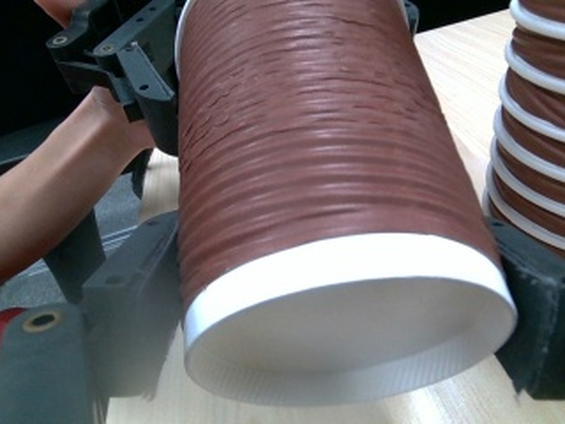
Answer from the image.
distance camera the point at <297, 370>
Report lengths in centimeters. Just the number.
7.9
How far away from the viewer does the cup located at <309, 177> sit, in centimeters? Just the number.
5.9
Estimate the distance between the camera and the point at <286, 143>. Report lengths in centimeters. Just the number.
6.3
I need to know which of the point at <535, 200> and the point at <16, 294> is farther from the camera.
point at <16, 294>
